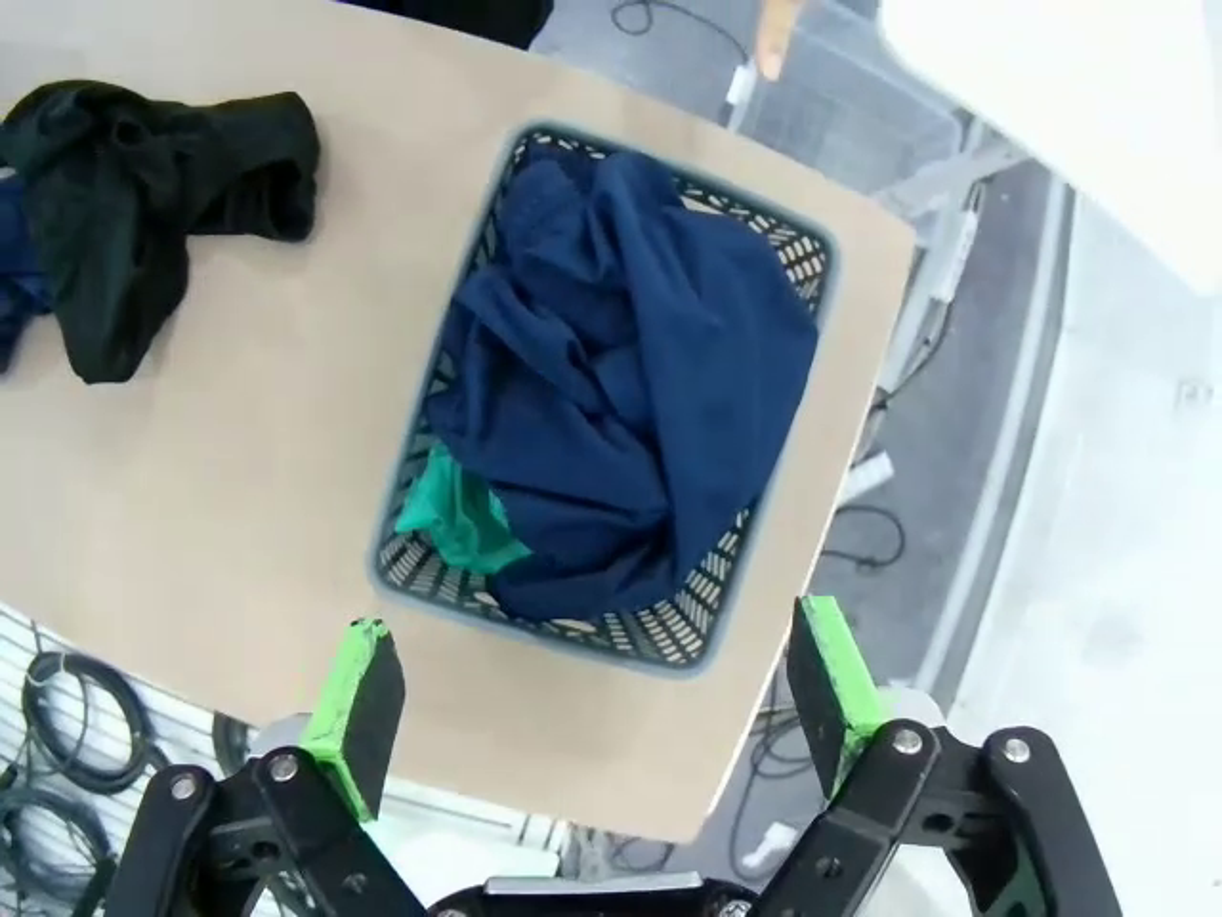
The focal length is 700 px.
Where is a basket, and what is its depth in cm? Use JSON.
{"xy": [673, 635], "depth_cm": 47.1}
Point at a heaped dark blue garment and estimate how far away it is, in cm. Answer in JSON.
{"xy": [631, 348], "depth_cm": 32.4}
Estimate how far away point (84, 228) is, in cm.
35.9
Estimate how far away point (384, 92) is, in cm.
47.8
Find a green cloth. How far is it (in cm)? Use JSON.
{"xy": [451, 505], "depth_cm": 42.1}
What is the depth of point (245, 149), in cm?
39.7
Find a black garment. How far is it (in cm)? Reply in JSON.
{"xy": [125, 172], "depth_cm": 37.4}
